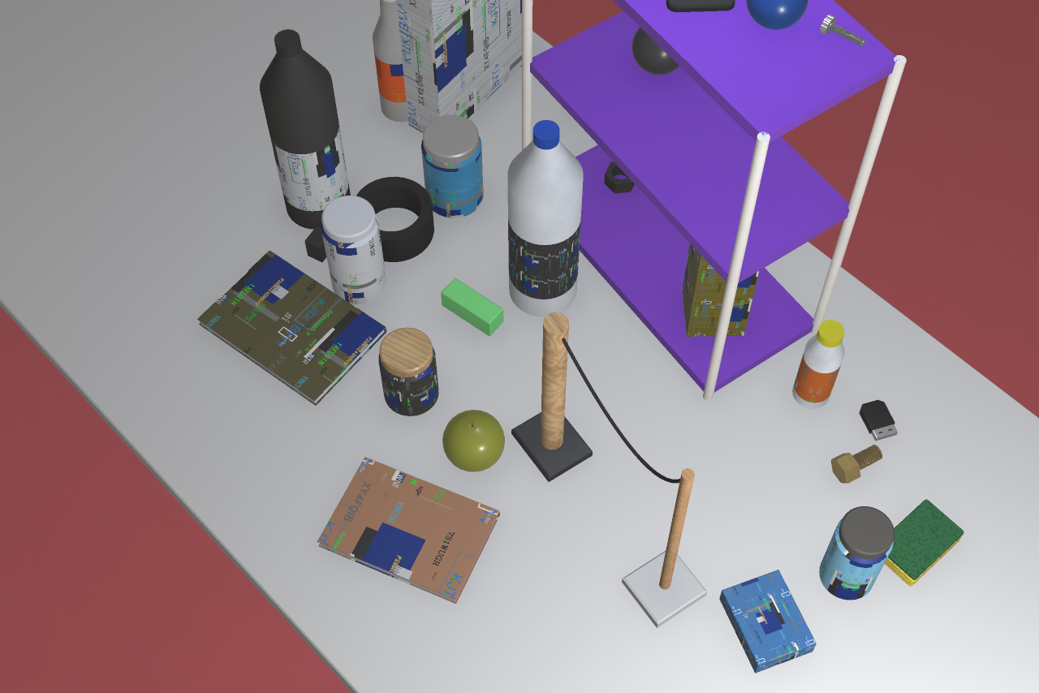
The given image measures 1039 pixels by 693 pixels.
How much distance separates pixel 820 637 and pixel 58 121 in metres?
1.243

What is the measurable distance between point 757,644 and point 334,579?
18.99 inches

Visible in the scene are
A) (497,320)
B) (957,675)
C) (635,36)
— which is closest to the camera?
(957,675)

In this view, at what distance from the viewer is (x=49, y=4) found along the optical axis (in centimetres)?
215.1

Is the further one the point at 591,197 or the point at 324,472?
the point at 591,197

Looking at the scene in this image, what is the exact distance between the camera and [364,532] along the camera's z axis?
1676mm

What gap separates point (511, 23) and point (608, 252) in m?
0.359

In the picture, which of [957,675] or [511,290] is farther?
[511,290]

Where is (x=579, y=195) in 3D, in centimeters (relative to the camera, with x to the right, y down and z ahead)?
(7.0, -17.6, 168.2)

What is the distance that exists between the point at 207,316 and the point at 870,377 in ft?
2.749

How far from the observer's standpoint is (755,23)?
145.4 centimetres

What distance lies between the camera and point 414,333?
5.614 ft

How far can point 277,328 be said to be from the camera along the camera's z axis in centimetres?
182.8

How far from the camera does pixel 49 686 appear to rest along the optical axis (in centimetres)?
235.9

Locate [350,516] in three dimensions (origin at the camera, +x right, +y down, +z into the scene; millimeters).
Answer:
(-197, 198, 1687)

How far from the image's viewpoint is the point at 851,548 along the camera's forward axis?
154.5cm

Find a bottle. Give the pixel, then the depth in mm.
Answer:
(544, 223), 1685 mm

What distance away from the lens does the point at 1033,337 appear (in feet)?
8.909
